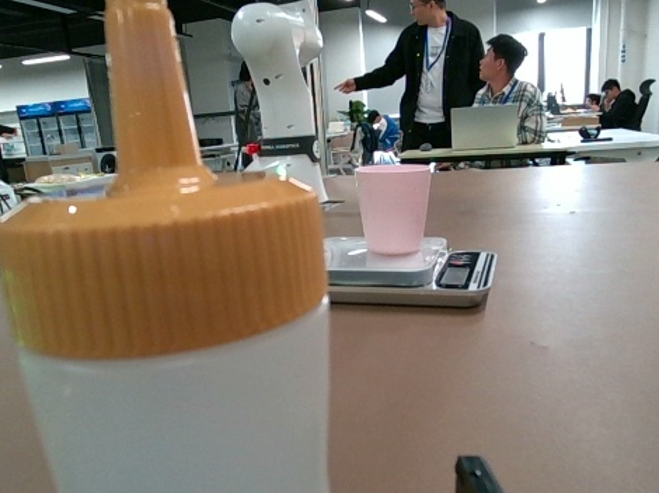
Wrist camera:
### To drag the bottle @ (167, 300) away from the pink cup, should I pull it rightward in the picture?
no

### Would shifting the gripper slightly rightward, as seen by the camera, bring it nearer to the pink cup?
yes

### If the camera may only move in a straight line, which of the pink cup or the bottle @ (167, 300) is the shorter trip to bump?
the bottle

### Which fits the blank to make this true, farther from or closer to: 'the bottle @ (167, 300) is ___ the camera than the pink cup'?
closer to

